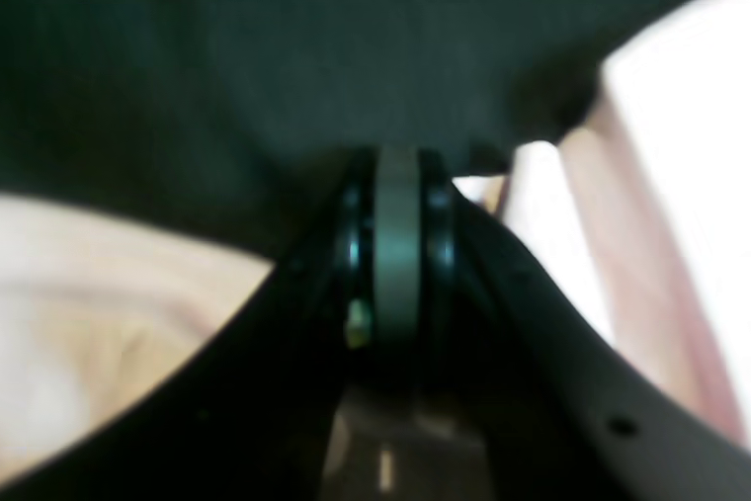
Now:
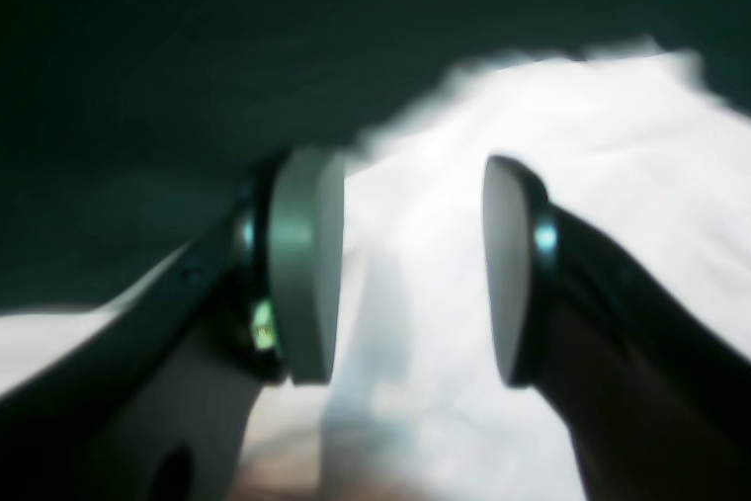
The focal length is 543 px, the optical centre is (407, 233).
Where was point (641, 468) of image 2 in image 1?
on the gripper
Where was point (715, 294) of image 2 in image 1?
out of view
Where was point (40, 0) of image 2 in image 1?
out of view
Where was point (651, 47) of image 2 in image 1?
out of view
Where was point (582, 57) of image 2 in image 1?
out of view
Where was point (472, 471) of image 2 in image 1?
out of view
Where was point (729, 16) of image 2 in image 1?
out of view
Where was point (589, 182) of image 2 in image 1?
out of view
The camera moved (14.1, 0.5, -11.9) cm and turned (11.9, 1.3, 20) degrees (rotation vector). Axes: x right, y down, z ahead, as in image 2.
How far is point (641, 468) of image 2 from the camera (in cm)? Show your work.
In image 1: it moves with the camera, so can't triangulate
Estimated depth ≈ 6.6 cm
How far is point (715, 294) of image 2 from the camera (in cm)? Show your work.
In image 1: out of view, so can't triangulate
Estimated depth ≈ 23.6 cm
